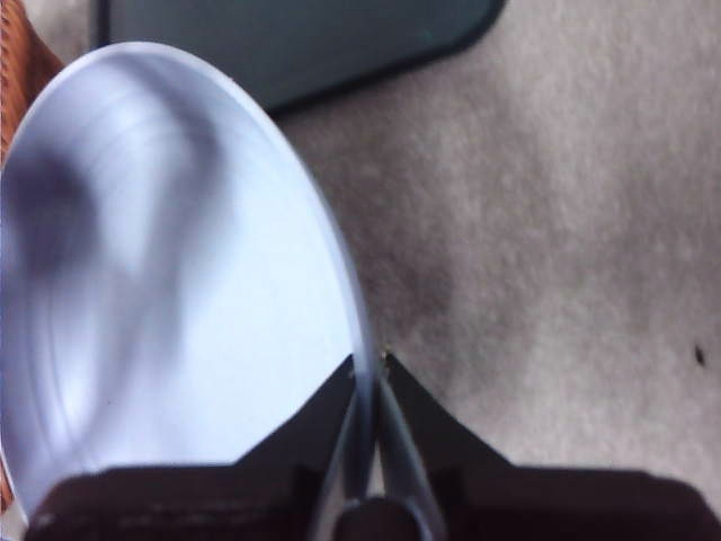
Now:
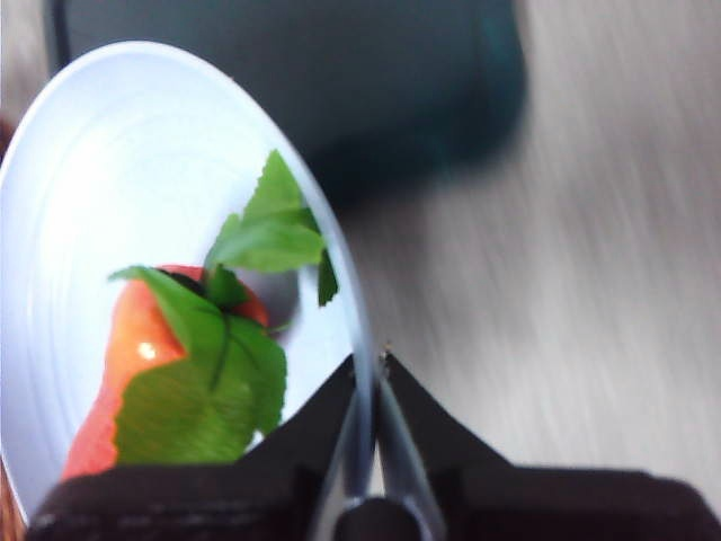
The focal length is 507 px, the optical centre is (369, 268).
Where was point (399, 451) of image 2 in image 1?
on the gripper
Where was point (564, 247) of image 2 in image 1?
[533, 105]
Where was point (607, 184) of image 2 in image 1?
[573, 41]
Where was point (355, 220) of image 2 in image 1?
[344, 107]
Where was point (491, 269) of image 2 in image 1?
[465, 136]
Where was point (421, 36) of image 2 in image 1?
out of view
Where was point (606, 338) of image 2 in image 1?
[568, 187]
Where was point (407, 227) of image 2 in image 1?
[391, 107]
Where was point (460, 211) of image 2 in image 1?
[439, 85]
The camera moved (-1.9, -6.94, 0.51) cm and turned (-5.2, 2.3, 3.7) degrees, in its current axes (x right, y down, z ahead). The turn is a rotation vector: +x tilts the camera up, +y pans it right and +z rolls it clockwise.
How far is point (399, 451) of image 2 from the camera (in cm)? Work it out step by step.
Match in image 1: it moves with the camera, so can't triangulate
Estimated depth ≈ 9.6 cm
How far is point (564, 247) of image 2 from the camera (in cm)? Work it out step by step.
Match in image 1: (533, 105)
Lens distortion: small
With the camera's turn undone = (533, 105) rotated by (5.2, -2.3, -3.7) degrees = (504, 45)
Shift in y = 45 - 247 = -202 px
Pixels from centre = 45 - 268 = -223 px
Depth = (focal length * move down - pixels from centre * move ahead) / shift = (507 * (-6.94) - (-223) * 0.51) / (-202) = (-3518.58 - (-113.73)) / (-202) = -3404.85 / (-202) = 16.9 cm
